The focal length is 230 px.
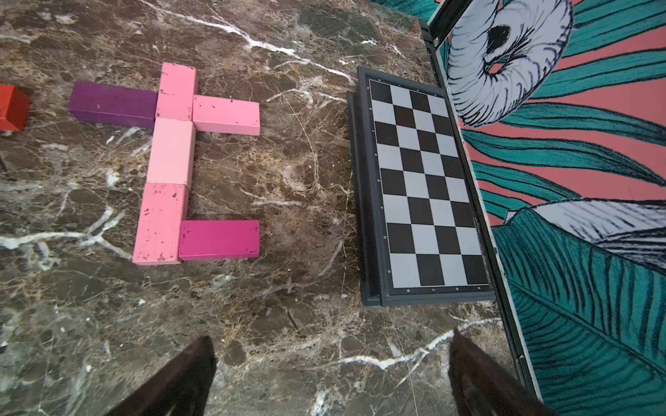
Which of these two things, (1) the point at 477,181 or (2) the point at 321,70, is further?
(1) the point at 477,181

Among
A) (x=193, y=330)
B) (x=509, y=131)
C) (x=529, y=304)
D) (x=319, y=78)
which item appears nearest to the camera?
(x=193, y=330)

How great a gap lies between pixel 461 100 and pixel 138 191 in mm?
507

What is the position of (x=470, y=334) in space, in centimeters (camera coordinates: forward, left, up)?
(25.8, -15.5, -12.5)

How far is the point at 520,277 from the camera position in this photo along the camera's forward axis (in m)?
0.341

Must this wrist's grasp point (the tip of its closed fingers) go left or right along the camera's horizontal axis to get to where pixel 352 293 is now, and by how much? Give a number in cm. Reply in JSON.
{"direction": "right", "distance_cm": 2.1}

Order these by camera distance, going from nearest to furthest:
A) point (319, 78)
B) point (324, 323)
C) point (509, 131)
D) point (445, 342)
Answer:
point (324, 323) < point (445, 342) < point (319, 78) < point (509, 131)

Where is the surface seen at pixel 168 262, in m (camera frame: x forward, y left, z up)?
(0.181, 0.125, -0.035)

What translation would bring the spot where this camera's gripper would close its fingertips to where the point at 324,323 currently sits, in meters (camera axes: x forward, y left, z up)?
(0.117, 0.006, -0.042)

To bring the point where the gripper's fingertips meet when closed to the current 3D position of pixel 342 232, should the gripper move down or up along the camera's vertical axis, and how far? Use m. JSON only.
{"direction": "up", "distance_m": 0.032}

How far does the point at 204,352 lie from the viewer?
8.7 centimetres

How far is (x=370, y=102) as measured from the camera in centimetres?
26.5

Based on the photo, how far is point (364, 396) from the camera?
204 mm

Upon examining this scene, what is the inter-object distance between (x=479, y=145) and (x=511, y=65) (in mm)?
114

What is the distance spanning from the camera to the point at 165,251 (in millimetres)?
178

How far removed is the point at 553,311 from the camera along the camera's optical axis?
30.4 cm

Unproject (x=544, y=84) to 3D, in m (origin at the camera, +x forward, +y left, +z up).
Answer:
(0.312, -0.287, 0.162)

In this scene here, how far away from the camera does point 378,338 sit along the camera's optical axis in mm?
224

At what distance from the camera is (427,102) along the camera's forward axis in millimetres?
296

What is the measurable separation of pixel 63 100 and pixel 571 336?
0.582 meters

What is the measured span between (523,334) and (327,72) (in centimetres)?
44.2

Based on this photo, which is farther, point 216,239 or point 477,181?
point 477,181

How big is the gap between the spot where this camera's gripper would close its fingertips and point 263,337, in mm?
122

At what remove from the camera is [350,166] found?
0.276m

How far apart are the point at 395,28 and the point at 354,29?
8.5 cm

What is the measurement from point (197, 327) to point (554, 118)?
1.493 ft
